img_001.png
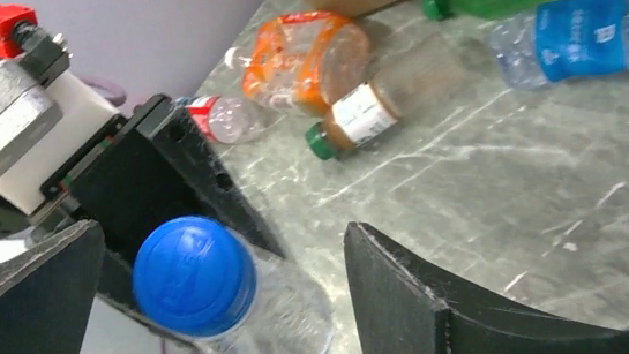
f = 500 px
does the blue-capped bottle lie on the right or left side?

right

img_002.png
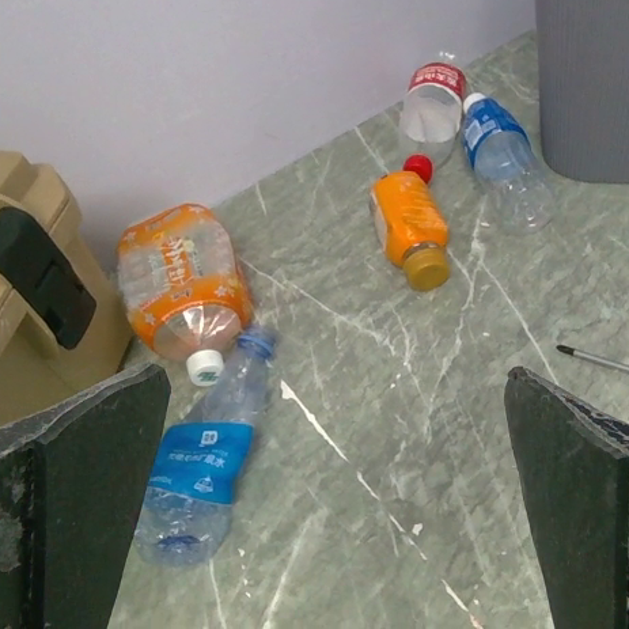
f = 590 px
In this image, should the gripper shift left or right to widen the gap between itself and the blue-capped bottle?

right

